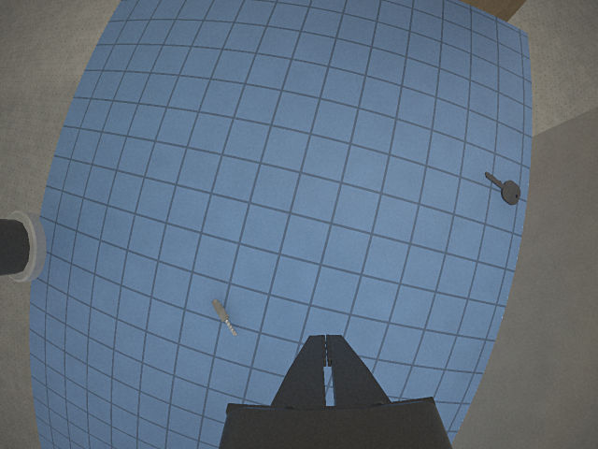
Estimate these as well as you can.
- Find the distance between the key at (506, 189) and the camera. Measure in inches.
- 10.7 inches
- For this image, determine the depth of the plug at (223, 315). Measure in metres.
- 0.273 metres
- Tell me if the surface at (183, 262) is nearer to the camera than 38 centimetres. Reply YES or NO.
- YES
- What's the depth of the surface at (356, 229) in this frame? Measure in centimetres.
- 28.0 centimetres
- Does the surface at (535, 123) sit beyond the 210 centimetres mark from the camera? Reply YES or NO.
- NO
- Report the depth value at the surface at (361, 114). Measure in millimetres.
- 284 millimetres
